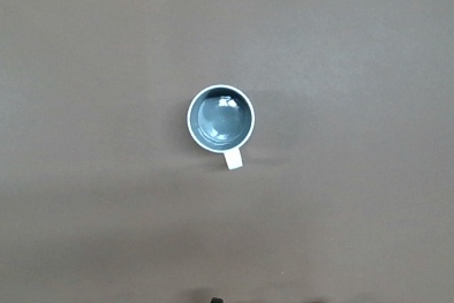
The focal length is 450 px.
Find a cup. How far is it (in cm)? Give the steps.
Location: (221, 112)
Opposite edges: (187, 114), (251, 133)
Span in pixels = √((251 − 187)² + (133 − 114)²) = 67 px
Physical span ≈ 8.9 cm
Depth = focal length × physical span / span in pixels = 450 × 8.9 / 67 = 59.8 cm
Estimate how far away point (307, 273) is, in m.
0.662
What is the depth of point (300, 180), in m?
0.646
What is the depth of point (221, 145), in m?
0.623
